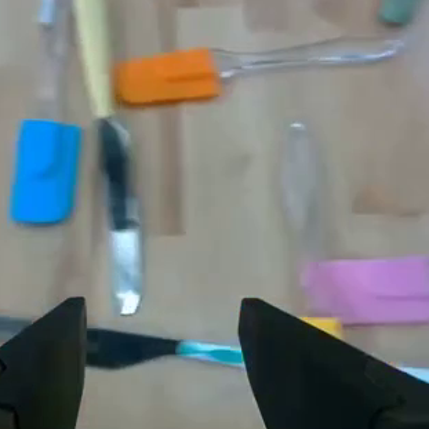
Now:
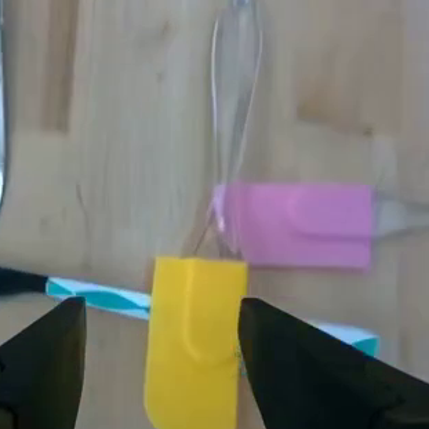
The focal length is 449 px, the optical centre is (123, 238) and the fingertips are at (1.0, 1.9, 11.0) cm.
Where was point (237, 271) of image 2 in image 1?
[329, 325]
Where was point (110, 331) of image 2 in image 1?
[231, 381]
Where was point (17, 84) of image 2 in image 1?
[142, 203]
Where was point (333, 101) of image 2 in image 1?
[382, 195]
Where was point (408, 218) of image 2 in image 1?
out of view
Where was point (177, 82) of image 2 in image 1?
[260, 193]
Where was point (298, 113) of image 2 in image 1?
[356, 207]
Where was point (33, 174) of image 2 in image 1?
[161, 266]
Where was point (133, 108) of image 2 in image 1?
[229, 213]
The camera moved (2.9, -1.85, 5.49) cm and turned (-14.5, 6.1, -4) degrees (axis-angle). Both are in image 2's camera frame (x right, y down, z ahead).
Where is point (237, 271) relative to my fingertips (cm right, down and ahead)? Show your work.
Match in image 1: (329, 325)
Lens distortion: small
Without the rotation = (329, 325) rotated by (14.5, -6.1, 4) degrees = (268, 221)
Parallax in y = 221 - 271 = -50 px
Pixels from centre = 221 - 238 = -17 px
Depth = (focal length * move down - pixels from centre * move ahead) / parallax = (449 * (-1.85) - (-17) * 5.49) / (-50) = (-830.65 - (-93.33)) / (-50) = -737.32 / (-50) = 14.7 cm
Right of the camera = (x - centre x) * depth / focal length = (237 - 123) * 14.7 / 449 = 3.7 cm
Down from the camera = (y - centre y) * depth / focal length = (271 - 238) * 14.7 / 449 = 1.1 cm
From the fingertips = (right, down, depth) - fingertips = (3.7, 1.1, 14.7) - (1.0, 1.9, 11.0) = (2.7, -0.8, 3.7) cm
Would closing now pinch that exact spot? no
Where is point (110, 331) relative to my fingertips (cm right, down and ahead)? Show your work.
Match in image 1: (231, 381)
Lens distortion: small
Without the rotation = (231, 381) rotated by (14.5, -6.1, 4) degrees = (172, 266)
Parallax in y = 266 - 331 = -65 px
Pixels from centre = 266 - 238 = 28 px
Depth = (focal length * move down - pixels from centre * move ahead) / parallax = (449 * (-1.85) - 28 * 5.49) / (-65) = (-830.65 - 153.72) / (-65) = -984.37 / (-65) = 15.1 cm
Right of the camera = (x - centre x) * depth / focal length = (110 - 123) * 15.1 / 449 = -0.4 cm
Down from the camera = (y - centre y) * depth / focal length = (331 - 238) * 15.1 / 449 = 3.1 cm
From the fingertips = (right, down, depth) - fingertips = (-0.4, 3.1, 15.1) - (1.0, 1.9, 11.0) = (-1.4, 1.2, 4.1) cm
Would closing now pinch that exact spot? no
